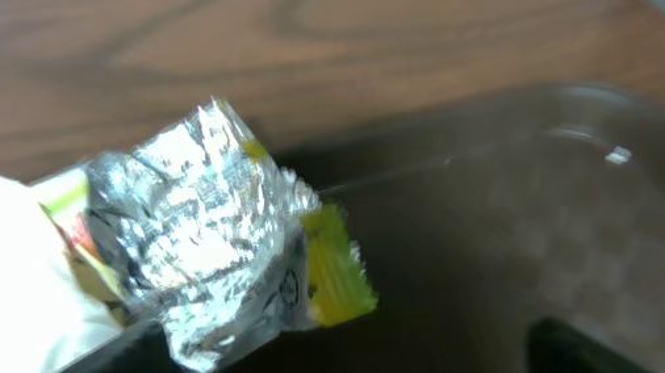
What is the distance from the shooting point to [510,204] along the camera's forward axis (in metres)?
0.154

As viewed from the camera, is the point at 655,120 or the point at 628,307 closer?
the point at 628,307

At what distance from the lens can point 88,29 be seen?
0.220m

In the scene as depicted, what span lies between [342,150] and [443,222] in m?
0.048

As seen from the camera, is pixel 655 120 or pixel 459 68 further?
pixel 459 68

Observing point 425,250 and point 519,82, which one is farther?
point 519,82

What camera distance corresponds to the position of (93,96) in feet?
0.643

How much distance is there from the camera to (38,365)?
0.367ft

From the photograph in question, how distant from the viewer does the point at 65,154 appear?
0.590 ft

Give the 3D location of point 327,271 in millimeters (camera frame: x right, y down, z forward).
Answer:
(-1, 19, 97)

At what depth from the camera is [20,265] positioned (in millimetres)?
121

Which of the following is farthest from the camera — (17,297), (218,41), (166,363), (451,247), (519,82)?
(218,41)

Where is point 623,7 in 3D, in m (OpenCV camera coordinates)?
(0.151, -0.093, 0.214)

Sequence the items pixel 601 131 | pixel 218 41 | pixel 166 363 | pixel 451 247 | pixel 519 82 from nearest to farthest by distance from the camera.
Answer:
pixel 166 363, pixel 451 247, pixel 601 131, pixel 519 82, pixel 218 41

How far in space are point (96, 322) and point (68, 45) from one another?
0.519 ft

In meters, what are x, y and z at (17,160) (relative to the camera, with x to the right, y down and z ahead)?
(-0.129, -0.010, 0.179)

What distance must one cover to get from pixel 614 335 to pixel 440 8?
0.552ft

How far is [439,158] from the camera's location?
165mm

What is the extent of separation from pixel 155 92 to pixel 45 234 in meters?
0.090

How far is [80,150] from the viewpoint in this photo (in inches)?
7.09

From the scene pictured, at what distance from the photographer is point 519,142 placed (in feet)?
0.549

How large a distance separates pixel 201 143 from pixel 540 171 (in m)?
0.124

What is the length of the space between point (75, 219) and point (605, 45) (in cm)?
23.3
